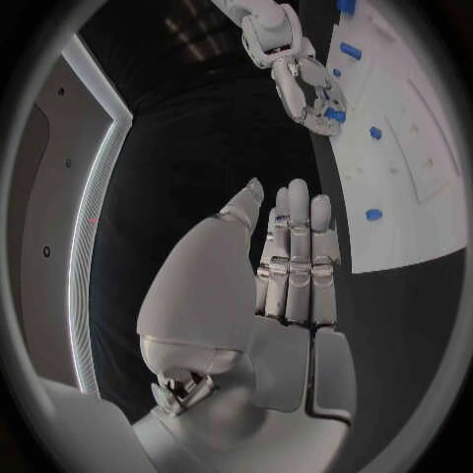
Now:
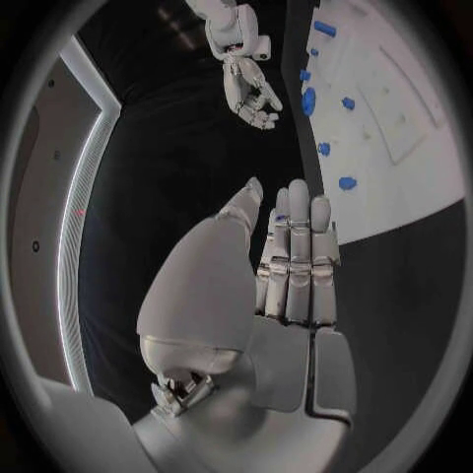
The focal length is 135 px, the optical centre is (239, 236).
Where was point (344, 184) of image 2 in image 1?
[370, 216]
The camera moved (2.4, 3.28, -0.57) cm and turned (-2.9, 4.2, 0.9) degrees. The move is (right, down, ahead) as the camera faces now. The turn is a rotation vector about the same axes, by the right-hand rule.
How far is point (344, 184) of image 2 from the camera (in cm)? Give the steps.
Same point in image 1: (370, 216)
Lens distortion: too large to triangulate
Depth by eye ~ 16.5 cm
